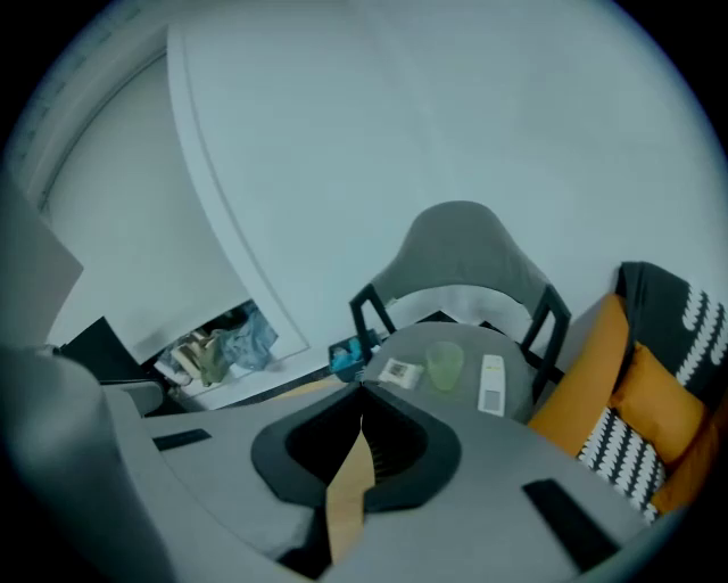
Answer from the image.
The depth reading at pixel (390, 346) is 533 mm.
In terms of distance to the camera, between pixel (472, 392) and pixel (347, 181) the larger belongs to pixel (347, 181).
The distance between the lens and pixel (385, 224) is 783 mm.
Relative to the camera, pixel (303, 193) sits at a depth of 622 mm.
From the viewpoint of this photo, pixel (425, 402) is 79 mm away.
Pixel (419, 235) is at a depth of 540 mm.
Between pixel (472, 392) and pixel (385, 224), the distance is 737 mm.
